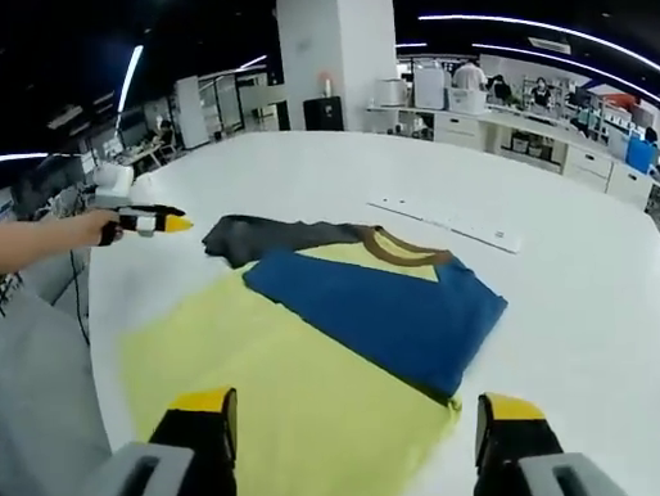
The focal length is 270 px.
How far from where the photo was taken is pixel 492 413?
0.238 ft

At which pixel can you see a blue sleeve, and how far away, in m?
(378, 305), 0.298 m

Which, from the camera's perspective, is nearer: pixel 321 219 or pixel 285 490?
pixel 285 490

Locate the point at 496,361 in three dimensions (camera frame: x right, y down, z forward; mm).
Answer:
(164, 111, 215)

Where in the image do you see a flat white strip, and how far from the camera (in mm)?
(448, 221), 445 mm

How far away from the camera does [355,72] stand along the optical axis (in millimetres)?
2279

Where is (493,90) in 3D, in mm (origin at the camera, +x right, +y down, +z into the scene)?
(3237, -3335, 4128)

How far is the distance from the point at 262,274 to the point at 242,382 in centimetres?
16.0

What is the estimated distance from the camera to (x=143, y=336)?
0.297 metres

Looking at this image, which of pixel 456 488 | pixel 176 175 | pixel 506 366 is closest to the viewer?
pixel 456 488

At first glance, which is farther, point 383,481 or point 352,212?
point 352,212

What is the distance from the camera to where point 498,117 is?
6.312 feet

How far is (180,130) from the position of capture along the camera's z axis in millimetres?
4893

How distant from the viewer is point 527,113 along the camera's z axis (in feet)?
10.398

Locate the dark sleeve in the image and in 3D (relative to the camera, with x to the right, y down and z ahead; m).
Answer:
(269, 237), at (-0.104, -0.019, 0.457)

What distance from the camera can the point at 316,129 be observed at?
2524 millimetres

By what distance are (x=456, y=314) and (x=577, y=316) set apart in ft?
0.586

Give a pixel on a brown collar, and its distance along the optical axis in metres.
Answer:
(403, 249), 0.382 metres

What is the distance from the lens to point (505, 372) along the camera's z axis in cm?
20.2

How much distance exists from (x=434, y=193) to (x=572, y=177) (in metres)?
1.846

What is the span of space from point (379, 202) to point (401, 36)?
7.054 m
